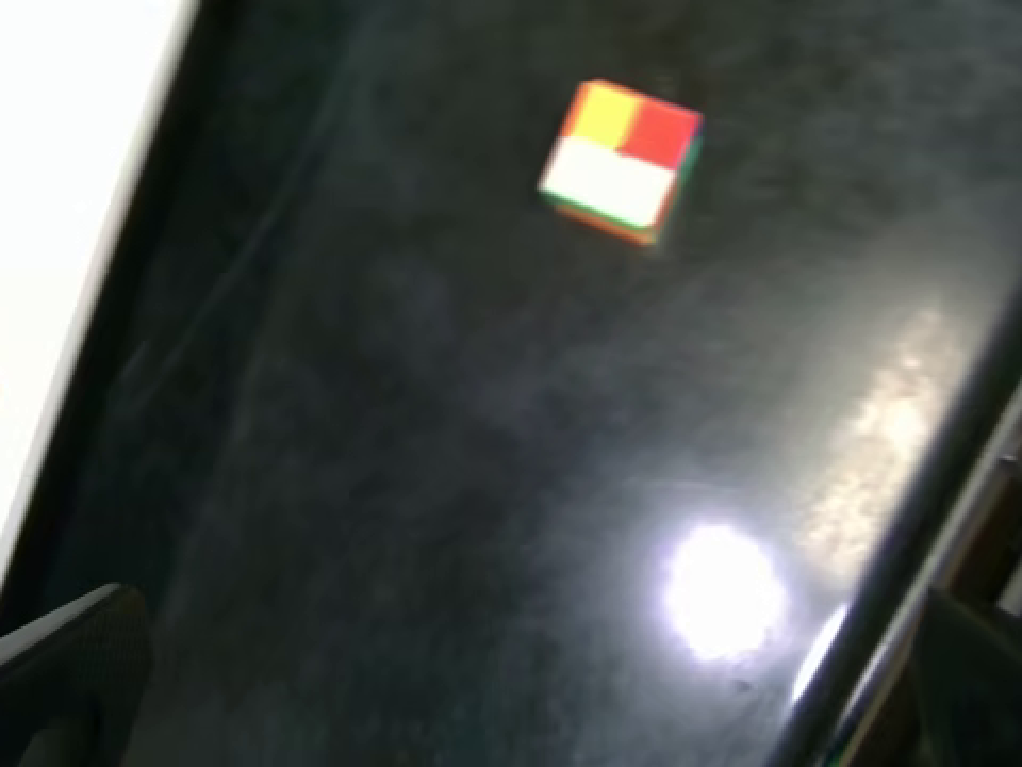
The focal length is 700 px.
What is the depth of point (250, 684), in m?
0.410
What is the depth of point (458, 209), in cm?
36.1
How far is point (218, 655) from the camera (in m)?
0.415
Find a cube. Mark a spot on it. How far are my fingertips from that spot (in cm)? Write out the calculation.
Where the fingertips would meet: pixel (483, 604), depth ≈ 9.9 cm
Cube: pixel (624, 150), depth ≈ 29.2 cm
Ahead = object depth − fingertip depth = 29.2 − 9.9 = 19.3 cm
Right of the fingertips ≈ 6.0 cm
Down from the fingertips ≈ -13.1 cm
Total distance = √(ahead² + right² + down²) = √(19.3² + 6.0² + (-13.1)²) = 24.1 cm
